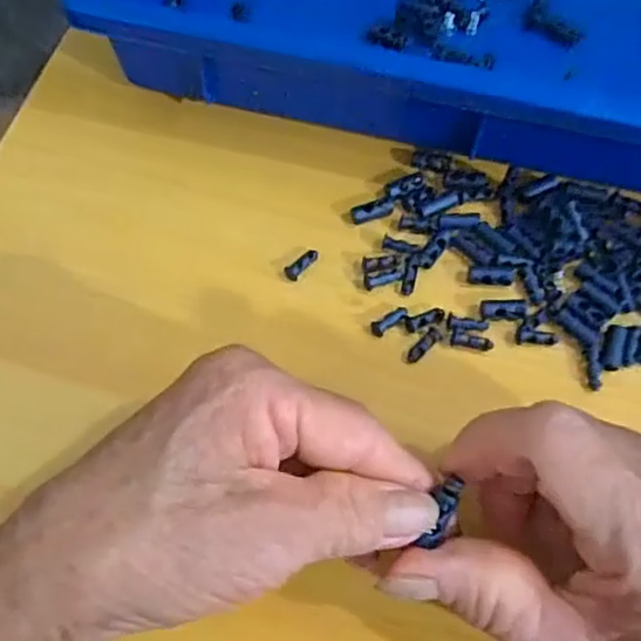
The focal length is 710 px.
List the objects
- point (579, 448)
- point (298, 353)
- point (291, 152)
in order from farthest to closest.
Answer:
point (291, 152)
point (298, 353)
point (579, 448)

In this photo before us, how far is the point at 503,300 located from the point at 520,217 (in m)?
0.04

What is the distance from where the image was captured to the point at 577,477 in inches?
7.29

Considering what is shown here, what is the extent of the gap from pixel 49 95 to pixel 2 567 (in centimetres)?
24.4

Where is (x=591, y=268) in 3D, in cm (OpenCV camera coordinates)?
(11.3, -2.2, 29.9)

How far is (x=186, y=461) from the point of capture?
183mm

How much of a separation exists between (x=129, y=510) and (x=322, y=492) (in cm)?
5.3

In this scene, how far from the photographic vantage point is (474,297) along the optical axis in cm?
30.0

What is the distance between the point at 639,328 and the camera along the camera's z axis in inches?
11.31

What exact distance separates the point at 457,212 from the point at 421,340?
6.4 cm

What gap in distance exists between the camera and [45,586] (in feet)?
0.55

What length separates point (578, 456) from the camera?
18.6 cm

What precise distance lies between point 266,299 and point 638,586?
0.570ft

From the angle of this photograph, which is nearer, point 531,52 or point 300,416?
point 300,416

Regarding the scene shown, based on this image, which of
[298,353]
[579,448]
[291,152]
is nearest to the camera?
[579,448]

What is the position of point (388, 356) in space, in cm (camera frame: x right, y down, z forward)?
(2.8, 1.5, 29.0)

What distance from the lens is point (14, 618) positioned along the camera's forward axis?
0.17 meters

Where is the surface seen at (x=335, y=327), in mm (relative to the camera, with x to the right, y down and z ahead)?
(6, 3, 295)

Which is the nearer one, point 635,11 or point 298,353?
point 298,353

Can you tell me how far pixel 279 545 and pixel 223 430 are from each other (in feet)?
0.11

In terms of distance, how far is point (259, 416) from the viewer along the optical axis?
19.5 centimetres

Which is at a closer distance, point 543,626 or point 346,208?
point 543,626

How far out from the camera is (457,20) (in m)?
0.35
